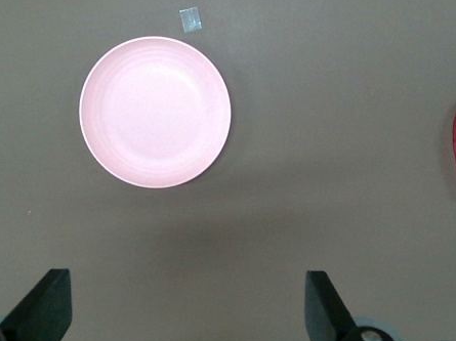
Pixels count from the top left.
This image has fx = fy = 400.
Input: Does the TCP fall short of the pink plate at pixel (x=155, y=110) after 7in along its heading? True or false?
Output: true
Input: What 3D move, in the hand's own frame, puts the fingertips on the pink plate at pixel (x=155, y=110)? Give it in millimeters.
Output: The gripper should go 69mm left, 56mm up and 373mm forward.
